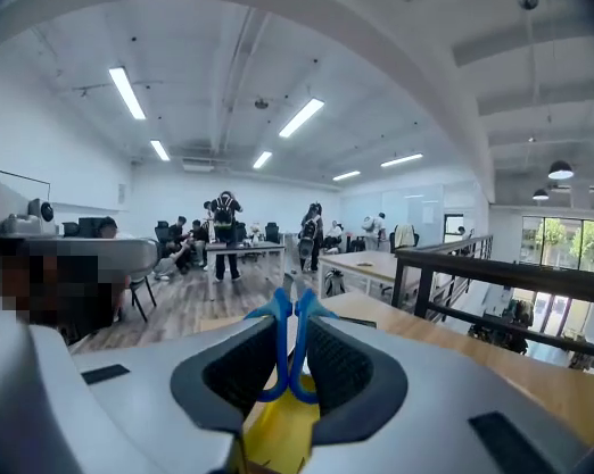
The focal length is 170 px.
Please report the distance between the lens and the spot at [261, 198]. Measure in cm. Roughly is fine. 586
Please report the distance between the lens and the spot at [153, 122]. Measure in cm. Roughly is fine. 277
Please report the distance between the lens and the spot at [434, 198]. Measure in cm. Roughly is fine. 400
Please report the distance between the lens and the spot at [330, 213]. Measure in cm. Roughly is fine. 687
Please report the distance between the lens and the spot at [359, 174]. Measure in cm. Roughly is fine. 595
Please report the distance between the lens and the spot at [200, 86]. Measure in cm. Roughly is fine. 214
